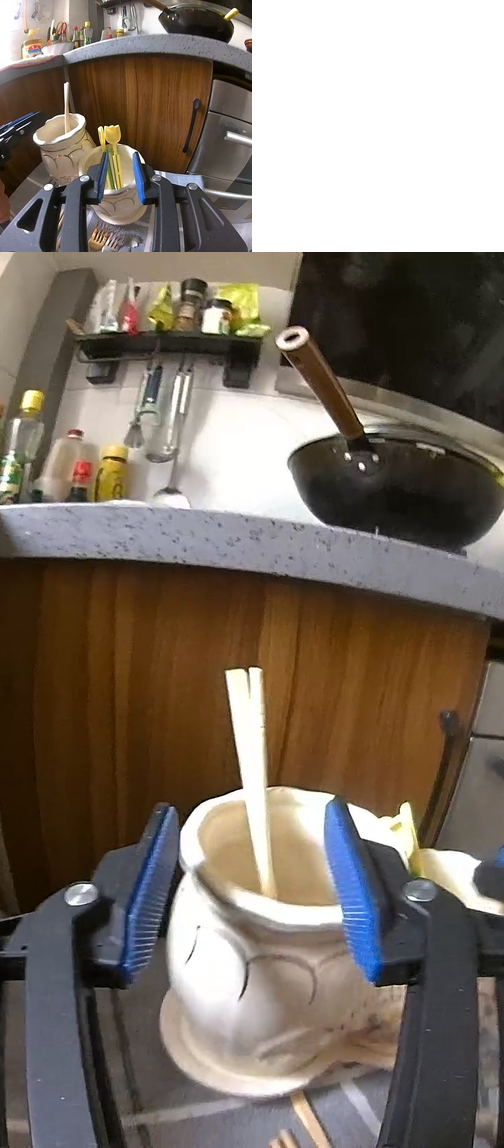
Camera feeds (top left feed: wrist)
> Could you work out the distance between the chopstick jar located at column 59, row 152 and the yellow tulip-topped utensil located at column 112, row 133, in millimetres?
They're about 72 millimetres apart.
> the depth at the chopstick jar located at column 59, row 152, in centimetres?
Roughly 13 centimetres from the viewpoint.
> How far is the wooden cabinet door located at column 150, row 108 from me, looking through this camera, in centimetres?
Depth: 31 centimetres.
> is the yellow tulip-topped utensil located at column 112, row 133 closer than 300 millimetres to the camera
yes
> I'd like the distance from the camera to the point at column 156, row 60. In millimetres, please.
It's 240 millimetres away.
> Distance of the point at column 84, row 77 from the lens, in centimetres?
Approximately 36 centimetres.
